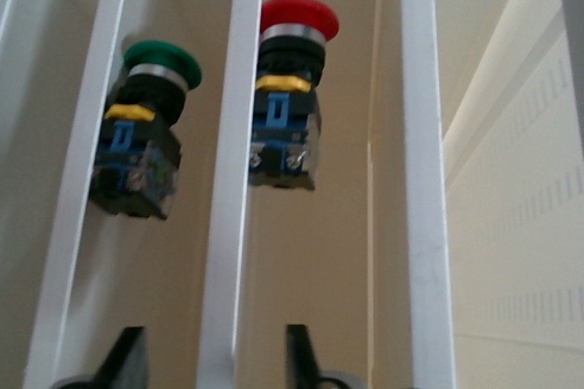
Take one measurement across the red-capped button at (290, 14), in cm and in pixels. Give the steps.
True size: about 3.4 cm
Opposite edges: (261, 11), (338, 21)
Size in pixels = sqrt((338 - 261)^2 + (21 - 11)^2) = 78 px
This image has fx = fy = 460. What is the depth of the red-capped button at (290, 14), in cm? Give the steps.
Depth = focal length * true size / size in pixels = 460 * 3.4 / 78 = 20.1 cm
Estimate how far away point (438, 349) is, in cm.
13.3
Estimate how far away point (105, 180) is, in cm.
18.2
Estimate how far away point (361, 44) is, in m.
0.288
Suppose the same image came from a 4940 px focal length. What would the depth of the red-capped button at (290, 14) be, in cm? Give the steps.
Depth = focal length * true size / size in pixels = 4940 * 3.4 / 78 = 215.3 cm
